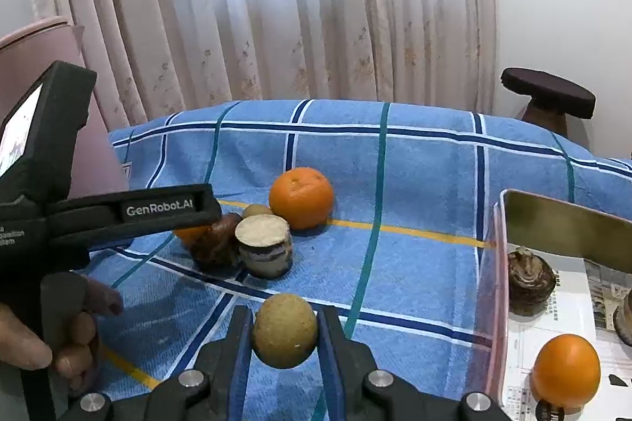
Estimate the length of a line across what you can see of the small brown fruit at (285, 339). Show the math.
True size ≈ 2.6 cm
Edge pixels: (285, 293), (285, 368)
Apparent size = 368 − 293 = 75 px
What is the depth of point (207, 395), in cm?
7.2
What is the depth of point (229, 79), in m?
0.94
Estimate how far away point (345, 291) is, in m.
0.19
